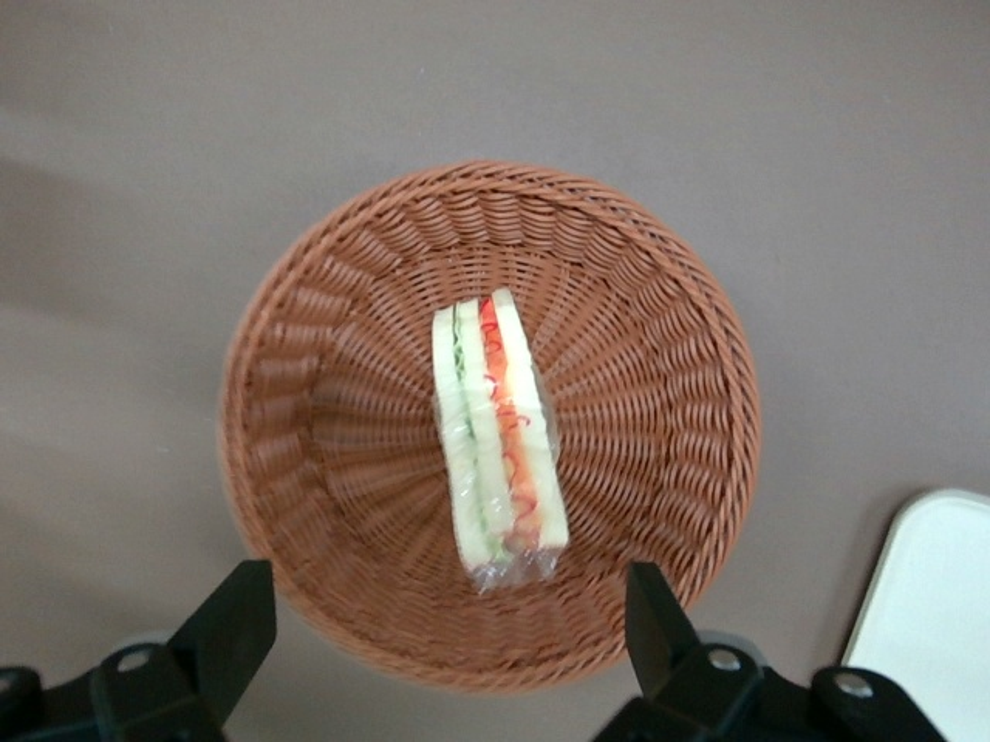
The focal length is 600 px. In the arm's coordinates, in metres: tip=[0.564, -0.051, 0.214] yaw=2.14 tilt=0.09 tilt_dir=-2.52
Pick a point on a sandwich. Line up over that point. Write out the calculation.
Sandwich: pixel (495, 441)
Going straight down, the gripper lands at: (472, 477)
Gap right in the image ≈ 0.011 m
Gap up in the image ≈ 0.015 m
Image right, in the arm's axes = (cos(yaw), sin(yaw)) = (cos(2.14), sin(2.14)) = (-0.539, 0.842)
Image up, in the arm's axes = (-sin(yaw), cos(yaw)) = (-0.842, -0.539)
Move = gap right * image right + gap up * image up = 0.011 * (-0.539, 0.842) + 0.015 * (-0.842, -0.539) = (-0.019, 0.001) m
Goal = tip + move = (0.564, -0.051) + (-0.019, 0.001) = (0.545, -0.050) m
Length of the move = sqrt((-0.019)^2 + 0.001^2) = 0.019 m
Lined up before moving (within 0.02 m)? 0.019 < 0.02, so yes
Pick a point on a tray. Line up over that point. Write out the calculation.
Tray: pixel (928, 620)
Going straight down, the gripper lands at: (472, 477)
Gap right in the image ≈ 0.292 m
Gap up in the image ≈ -0.128 m
Image right, in the arm's axes = (cos(yaw), sin(yaw)) = (cos(2.14), sin(2.14)) = (-0.539, 0.842)
Image up, in the arm's axes = (-sin(yaw), cos(yaw)) = (-0.842, -0.539)
Move = gap right * image right + gap up * image up = 0.292 * (-0.539, 0.842) + (-0.128) * (-0.842, -0.539) = (-0.050, 0.315) m
Goal = tip + move = (0.564, -0.051) + (-0.050, 0.315) = (0.514, 0.264) m
Length of the move = sqrt((-0.050)^2 + 0.315^2) = 0.319 m
Lined up before moving (within 0.02 m)? 0.319 >= 0.02, so no
